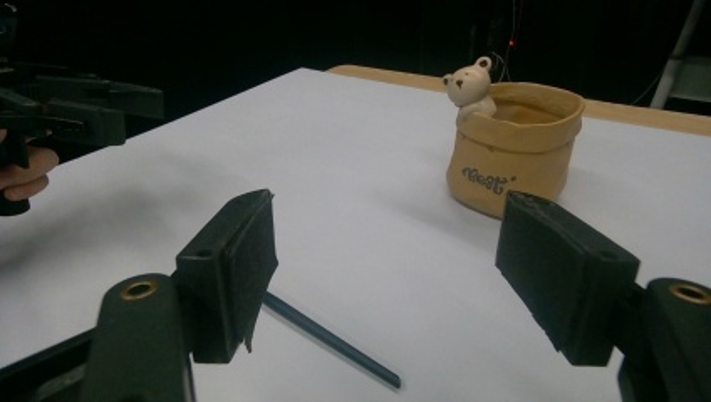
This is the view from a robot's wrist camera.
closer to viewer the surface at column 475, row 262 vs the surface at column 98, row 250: The surface at column 475, row 262.
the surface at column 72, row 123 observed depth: 21.9 centimeters.
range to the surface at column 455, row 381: 17.7 centimeters.
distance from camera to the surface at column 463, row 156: 25.7 centimeters.
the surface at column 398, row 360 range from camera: 18.9 centimeters.
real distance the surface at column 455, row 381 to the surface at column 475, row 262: 8.2 centimeters.
